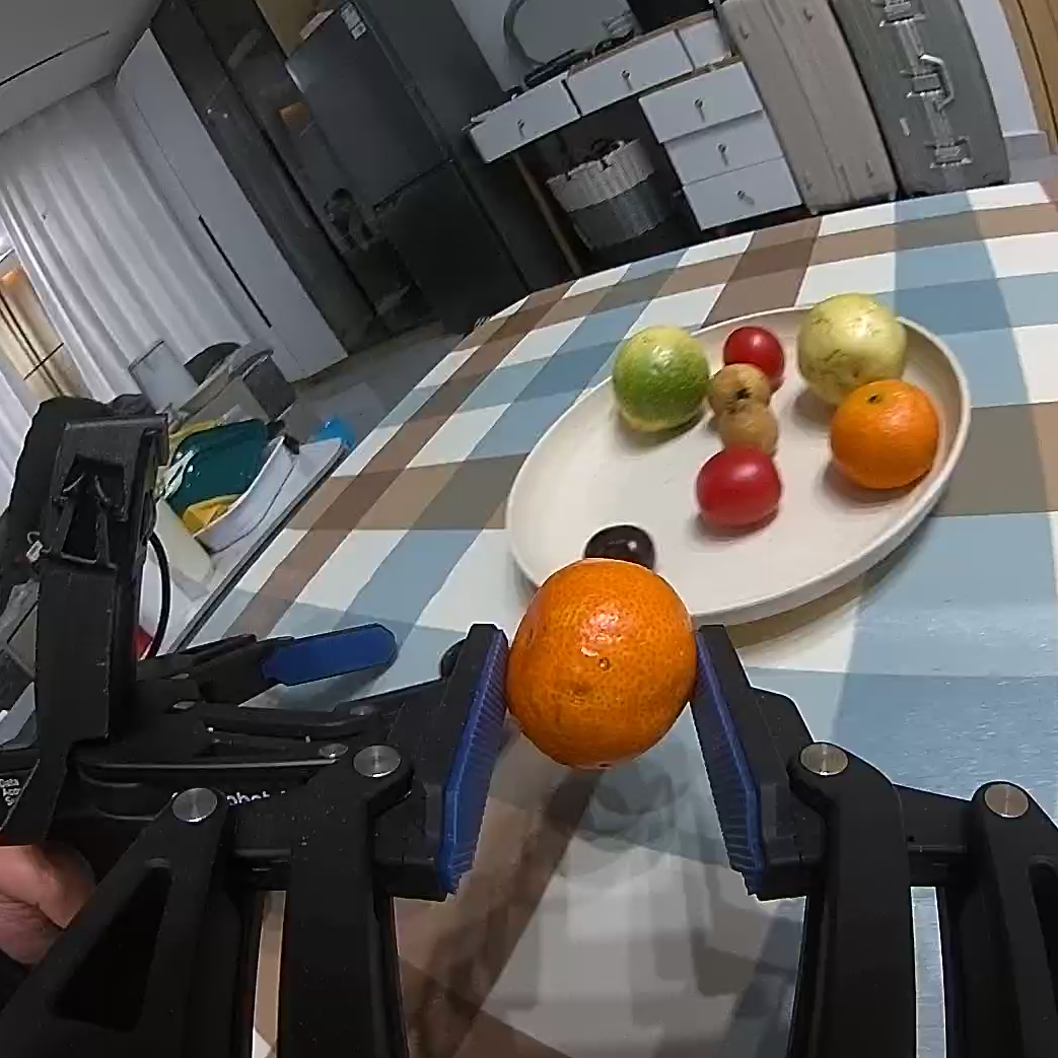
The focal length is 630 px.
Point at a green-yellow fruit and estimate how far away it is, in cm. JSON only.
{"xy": [659, 368], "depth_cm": 27.9}
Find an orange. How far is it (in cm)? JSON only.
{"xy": [604, 651], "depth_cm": 10.6}
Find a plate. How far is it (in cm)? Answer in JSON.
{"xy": [592, 473], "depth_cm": 30.5}
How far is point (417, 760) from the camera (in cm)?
8.1
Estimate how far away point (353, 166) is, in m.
2.103
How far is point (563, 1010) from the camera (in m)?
0.119
